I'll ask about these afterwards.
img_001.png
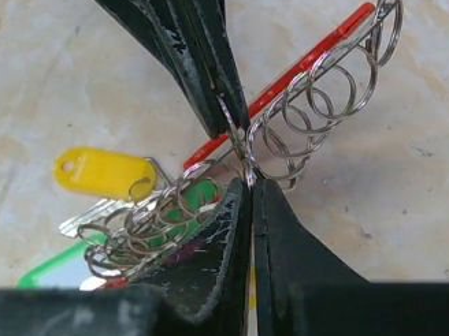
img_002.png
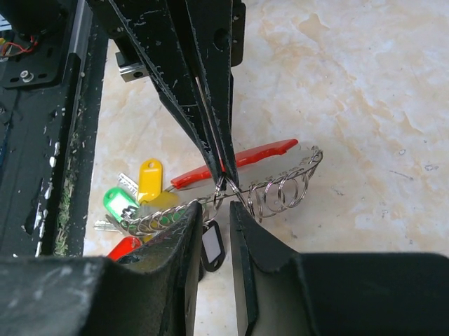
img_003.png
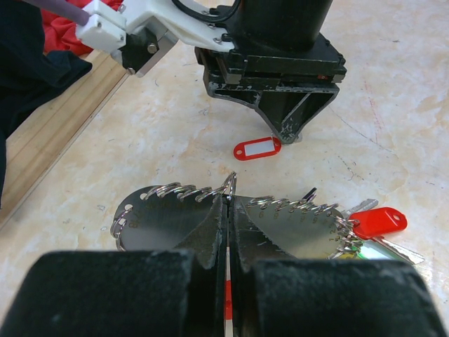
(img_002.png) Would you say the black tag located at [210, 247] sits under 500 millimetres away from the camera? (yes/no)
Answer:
yes
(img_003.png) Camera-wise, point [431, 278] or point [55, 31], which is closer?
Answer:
point [431, 278]
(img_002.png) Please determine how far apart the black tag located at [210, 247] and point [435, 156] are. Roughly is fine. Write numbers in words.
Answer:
two hundred seven millimetres
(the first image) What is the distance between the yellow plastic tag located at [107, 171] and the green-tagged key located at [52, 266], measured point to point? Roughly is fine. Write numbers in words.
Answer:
forty-eight millimetres
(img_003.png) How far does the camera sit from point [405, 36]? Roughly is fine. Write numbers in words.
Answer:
three hundred twenty-eight millimetres
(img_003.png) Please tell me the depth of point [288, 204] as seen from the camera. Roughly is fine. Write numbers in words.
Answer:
one hundred sixty-eight millimetres
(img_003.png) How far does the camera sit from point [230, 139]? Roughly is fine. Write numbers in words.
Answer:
two hundred ninety-four millimetres
